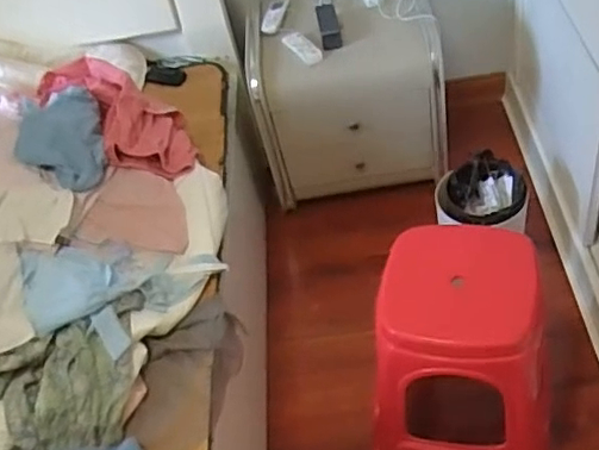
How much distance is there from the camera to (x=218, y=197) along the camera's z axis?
1407 millimetres

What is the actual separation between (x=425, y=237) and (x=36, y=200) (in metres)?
0.717

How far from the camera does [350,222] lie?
6.238ft

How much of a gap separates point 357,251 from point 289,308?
0.835 feet

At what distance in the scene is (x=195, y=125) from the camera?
1.626m

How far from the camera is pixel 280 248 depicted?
75.70 inches

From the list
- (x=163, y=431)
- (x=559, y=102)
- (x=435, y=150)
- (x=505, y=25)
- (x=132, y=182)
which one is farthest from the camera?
(x=505, y=25)

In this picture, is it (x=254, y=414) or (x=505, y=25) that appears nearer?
(x=254, y=414)

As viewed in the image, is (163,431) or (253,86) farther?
(253,86)

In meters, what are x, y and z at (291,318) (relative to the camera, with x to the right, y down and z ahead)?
(-0.023, 0.267, 1.964)

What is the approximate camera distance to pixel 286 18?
1.809 metres

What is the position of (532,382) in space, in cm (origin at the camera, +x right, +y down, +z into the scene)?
(40.0, 27.1, 114.0)

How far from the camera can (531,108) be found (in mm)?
1970

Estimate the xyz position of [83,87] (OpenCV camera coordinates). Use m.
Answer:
(-0.469, -0.300, 1.576)

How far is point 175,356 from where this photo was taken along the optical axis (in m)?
1.188

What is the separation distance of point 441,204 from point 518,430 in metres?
0.555

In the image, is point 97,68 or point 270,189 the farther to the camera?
point 270,189

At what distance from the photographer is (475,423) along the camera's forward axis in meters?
1.540

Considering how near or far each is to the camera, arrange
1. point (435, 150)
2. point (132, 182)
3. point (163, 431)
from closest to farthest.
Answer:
point (163, 431) < point (132, 182) < point (435, 150)

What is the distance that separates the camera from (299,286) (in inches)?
77.01

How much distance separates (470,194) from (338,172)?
0.400m

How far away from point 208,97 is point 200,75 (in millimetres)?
93

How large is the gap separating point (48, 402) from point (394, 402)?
55.6 centimetres
